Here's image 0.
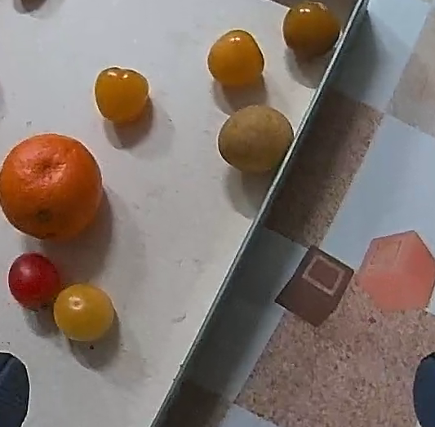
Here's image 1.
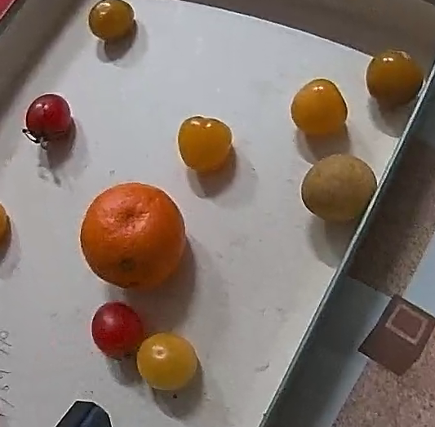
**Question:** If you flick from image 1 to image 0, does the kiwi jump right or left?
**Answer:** Left

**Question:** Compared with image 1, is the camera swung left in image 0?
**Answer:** No

